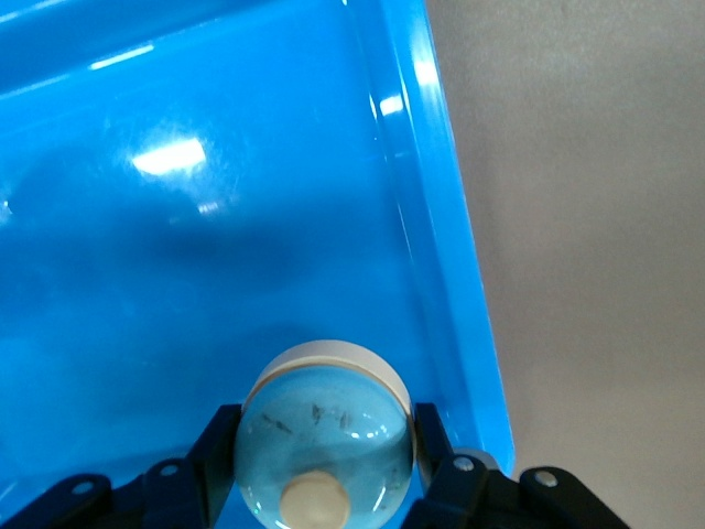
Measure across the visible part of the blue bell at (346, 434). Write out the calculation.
True size ≈ 5.6 cm
Opposite edges: (237, 434), (414, 434)
Apparent size = 414 − 237 = 177 px
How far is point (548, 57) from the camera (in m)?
0.173
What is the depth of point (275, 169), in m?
0.188
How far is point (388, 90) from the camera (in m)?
0.173
